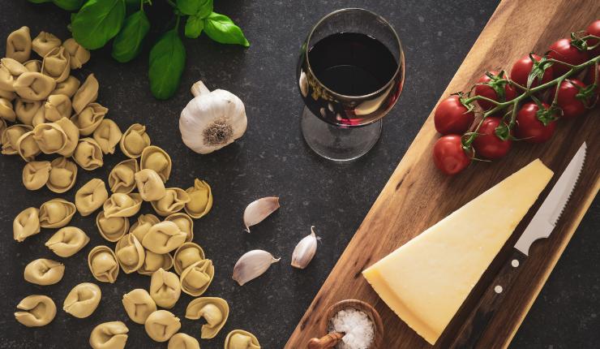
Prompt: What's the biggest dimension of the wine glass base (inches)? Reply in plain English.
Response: I make the wine glass base about 2.5 inches.

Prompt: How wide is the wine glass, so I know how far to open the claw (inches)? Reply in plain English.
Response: 3.2 inches

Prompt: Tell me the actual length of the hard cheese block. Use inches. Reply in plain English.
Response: I make the hard cheese block about 6.4 inches.

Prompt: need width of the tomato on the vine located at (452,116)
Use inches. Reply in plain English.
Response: I'd estimate 1.3 inches.

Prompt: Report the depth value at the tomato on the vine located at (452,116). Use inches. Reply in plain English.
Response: Looks like 29.3 inches.

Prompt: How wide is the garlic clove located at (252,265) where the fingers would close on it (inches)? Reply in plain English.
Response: Approximately 0.9 inches.

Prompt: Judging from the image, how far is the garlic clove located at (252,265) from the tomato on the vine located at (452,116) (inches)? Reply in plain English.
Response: About 8.1 inches apart.

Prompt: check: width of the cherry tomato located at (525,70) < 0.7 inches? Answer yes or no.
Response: No

